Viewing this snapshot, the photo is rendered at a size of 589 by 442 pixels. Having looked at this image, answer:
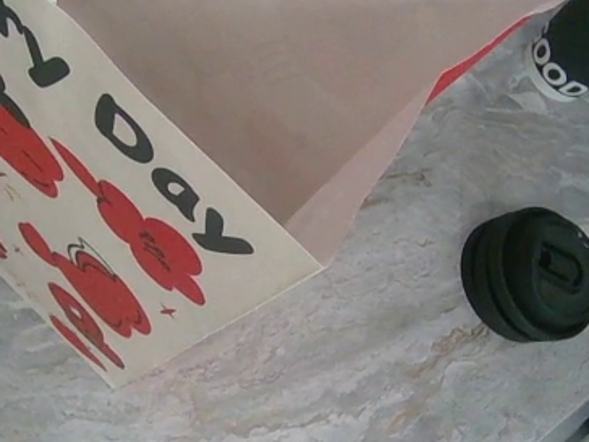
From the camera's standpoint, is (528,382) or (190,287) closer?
(190,287)

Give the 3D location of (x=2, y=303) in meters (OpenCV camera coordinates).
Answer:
(-0.156, 0.044, 0.331)

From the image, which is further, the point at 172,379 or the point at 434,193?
the point at 434,193

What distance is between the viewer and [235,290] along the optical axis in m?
0.142

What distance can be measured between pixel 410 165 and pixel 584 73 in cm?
16.0

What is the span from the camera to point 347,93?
0.818ft

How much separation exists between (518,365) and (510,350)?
0.036 ft

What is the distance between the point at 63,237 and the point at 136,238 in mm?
59

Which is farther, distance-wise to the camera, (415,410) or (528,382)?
(528,382)

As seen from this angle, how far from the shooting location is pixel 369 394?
0.392 m

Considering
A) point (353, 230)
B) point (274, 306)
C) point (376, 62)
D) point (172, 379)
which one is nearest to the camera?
point (376, 62)

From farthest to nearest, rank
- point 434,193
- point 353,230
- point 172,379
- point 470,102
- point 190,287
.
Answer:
point 470,102 > point 434,193 > point 353,230 > point 172,379 > point 190,287

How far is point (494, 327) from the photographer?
0.434 meters

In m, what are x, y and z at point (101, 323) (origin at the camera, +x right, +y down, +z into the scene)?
(-0.079, 0.041, 0.255)

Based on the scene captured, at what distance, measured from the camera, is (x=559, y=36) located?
490mm

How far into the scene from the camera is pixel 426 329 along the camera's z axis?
16.53 inches

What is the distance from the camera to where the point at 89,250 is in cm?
19.9

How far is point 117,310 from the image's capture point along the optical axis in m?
0.226

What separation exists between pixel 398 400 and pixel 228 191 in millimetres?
316

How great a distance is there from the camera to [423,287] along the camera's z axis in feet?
1.407

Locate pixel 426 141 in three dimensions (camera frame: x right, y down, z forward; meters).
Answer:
(0.096, -0.058, 0.467)

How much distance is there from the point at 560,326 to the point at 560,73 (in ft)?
0.681

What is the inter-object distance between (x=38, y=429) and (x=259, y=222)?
0.263 metres
